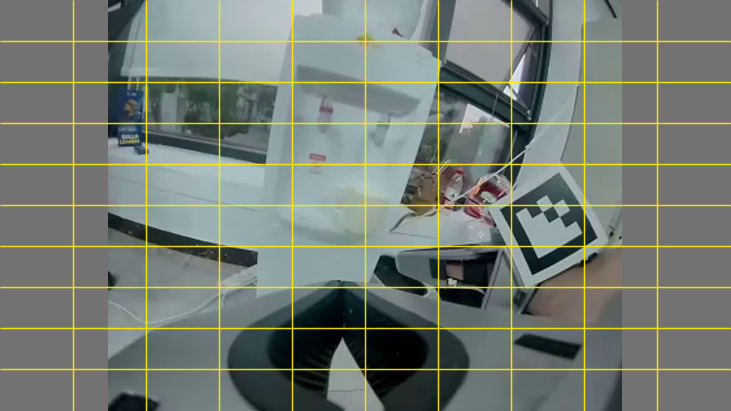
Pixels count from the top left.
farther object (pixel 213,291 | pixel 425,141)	Pixel 425,141.
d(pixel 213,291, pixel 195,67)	107 cm.
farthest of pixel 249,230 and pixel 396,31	Pixel 249,230.
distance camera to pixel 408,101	36 cm.
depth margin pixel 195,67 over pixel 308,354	56 cm.
